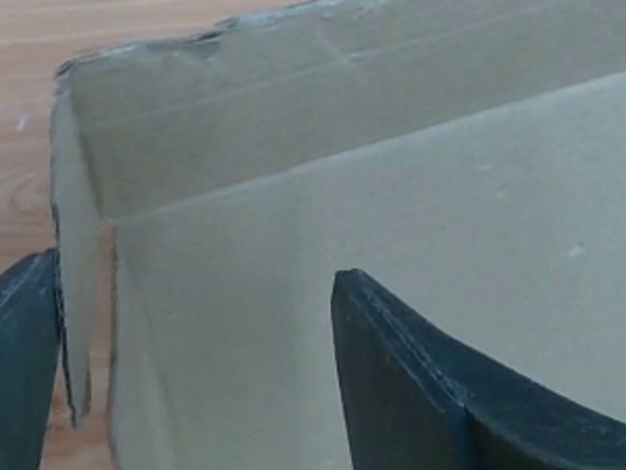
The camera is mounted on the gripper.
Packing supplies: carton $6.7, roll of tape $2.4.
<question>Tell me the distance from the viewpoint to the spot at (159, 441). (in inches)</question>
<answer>8.3</answer>
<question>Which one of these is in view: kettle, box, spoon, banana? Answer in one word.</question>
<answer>Box</answer>
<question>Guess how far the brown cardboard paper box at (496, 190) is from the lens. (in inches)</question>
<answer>8.9</answer>
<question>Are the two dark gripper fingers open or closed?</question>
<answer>Open, spread apart</answer>
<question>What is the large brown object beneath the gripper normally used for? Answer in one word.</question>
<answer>Packaging</answer>
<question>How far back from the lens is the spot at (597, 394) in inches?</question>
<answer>11.8</answer>
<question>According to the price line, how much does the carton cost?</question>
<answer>The carton costs $6.7.</answer>
